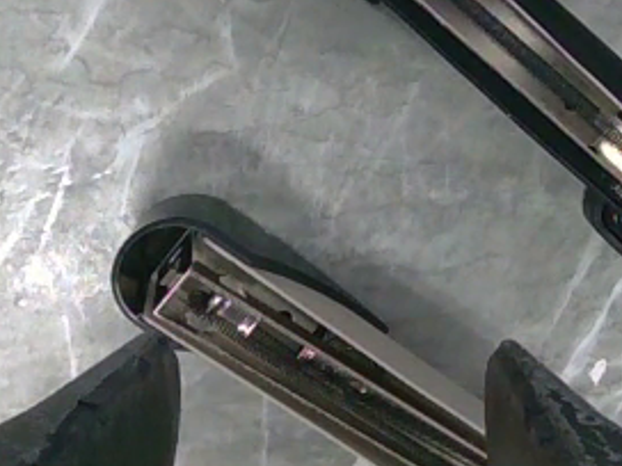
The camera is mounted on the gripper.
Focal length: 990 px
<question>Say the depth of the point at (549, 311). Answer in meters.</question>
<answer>0.247 m</answer>
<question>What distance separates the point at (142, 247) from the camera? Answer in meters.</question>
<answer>0.207 m</answer>
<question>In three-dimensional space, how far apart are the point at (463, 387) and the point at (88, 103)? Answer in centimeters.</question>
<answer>11.2 cm</answer>
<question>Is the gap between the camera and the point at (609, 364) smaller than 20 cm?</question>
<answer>no</answer>
